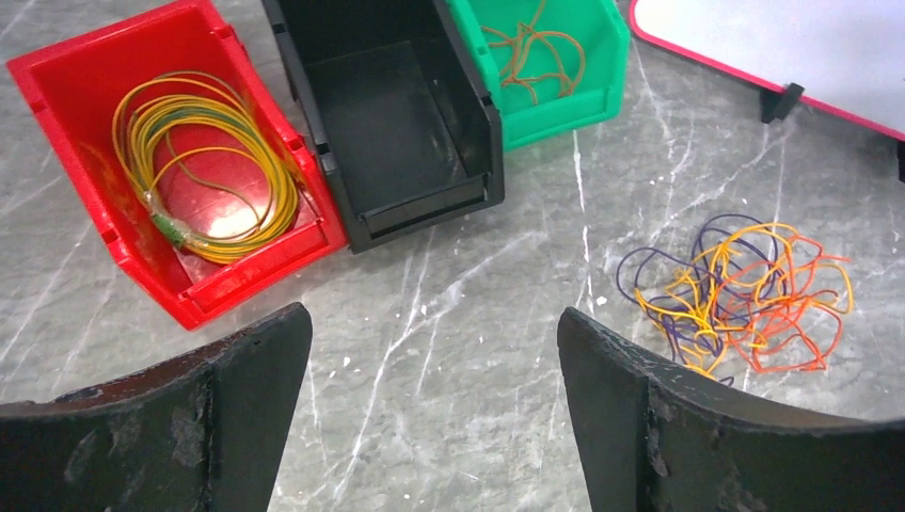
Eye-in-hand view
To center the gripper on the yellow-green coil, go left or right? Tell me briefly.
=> Measured against the claw, the yellow-green coil lies left.
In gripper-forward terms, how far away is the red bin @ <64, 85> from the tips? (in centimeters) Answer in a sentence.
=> In the pointing direction, the distance still to close between the jaws and the red bin @ <64, 85> is 17.6 cm.
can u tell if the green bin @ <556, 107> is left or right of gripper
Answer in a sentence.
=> To reach the green bin @ <556, 107>, the hand has to go right.
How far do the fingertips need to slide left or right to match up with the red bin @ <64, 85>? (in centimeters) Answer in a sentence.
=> Measured left/right from the fingertips, the red bin @ <64, 85> sits 23.3 cm to the left.
